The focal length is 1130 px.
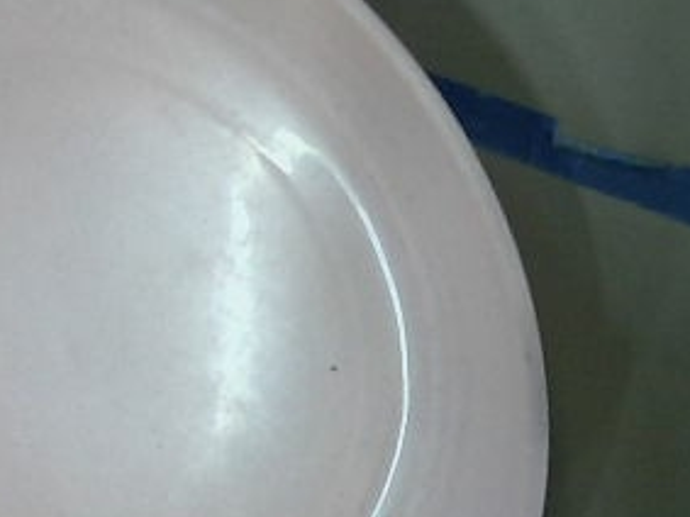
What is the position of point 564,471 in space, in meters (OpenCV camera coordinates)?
(0.041, 0.040, 0.212)

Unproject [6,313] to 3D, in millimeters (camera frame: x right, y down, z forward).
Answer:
(-68, 11, 236)

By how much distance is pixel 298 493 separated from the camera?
0.745 ft

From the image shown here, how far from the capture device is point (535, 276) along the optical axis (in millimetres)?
204

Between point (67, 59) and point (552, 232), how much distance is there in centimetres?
9.7

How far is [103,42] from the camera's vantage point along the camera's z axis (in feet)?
0.702

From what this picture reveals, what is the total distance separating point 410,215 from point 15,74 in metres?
0.082

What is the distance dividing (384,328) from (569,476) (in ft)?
0.148

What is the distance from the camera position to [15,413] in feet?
0.793

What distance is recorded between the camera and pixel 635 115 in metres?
0.191

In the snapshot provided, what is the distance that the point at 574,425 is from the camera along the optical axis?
209mm

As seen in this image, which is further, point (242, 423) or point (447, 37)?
point (242, 423)

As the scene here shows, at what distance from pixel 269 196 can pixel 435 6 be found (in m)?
0.047

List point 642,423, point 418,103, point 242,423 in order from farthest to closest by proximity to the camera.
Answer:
point 242,423 → point 642,423 → point 418,103

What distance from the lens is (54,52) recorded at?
218 millimetres

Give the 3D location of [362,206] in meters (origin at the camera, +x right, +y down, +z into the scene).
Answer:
(0.003, -0.010, 0.206)

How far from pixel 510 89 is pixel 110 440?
10.9 centimetres

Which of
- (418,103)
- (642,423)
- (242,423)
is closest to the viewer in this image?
(418,103)

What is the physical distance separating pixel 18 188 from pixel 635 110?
120 millimetres

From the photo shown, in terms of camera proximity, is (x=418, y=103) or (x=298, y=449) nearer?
(x=418, y=103)

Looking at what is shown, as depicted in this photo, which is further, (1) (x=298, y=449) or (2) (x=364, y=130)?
(1) (x=298, y=449)

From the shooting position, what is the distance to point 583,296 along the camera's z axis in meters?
0.202

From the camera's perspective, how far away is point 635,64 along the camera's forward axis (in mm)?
189
